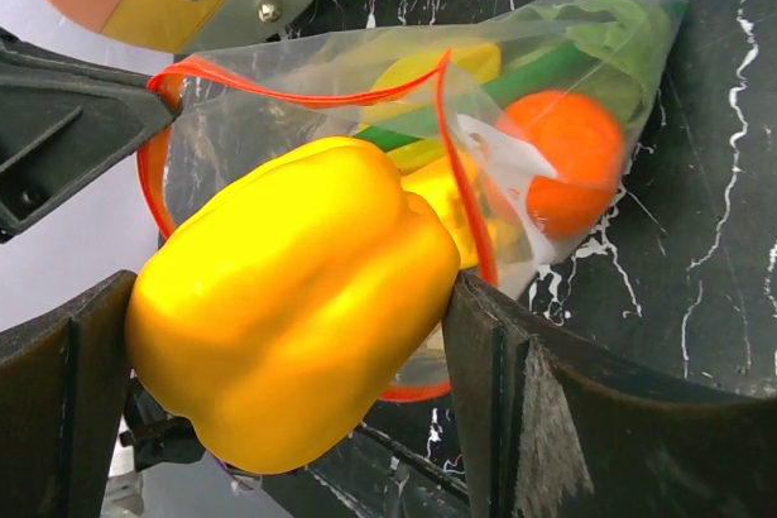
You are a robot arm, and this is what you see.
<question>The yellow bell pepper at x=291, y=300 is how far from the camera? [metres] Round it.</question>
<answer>0.12 metres</answer>
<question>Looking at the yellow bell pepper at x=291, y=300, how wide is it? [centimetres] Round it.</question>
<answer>7 centimetres</answer>
